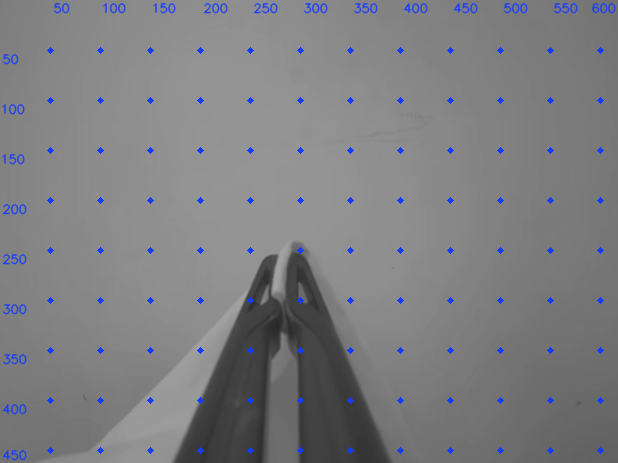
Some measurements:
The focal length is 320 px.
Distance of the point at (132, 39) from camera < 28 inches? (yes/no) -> yes
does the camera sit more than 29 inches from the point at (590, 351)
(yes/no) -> no
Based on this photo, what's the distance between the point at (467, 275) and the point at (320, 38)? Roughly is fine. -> ~13 inches
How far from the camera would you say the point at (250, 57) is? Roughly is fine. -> ~16 inches
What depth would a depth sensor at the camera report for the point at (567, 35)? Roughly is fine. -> ~14 inches
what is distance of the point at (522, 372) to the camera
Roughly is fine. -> ~15 inches
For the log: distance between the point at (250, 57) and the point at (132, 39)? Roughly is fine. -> ~6 inches
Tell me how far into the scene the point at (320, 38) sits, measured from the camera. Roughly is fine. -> ~15 inches
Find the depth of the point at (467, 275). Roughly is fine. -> ~15 inches
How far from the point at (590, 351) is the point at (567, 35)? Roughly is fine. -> ~14 inches
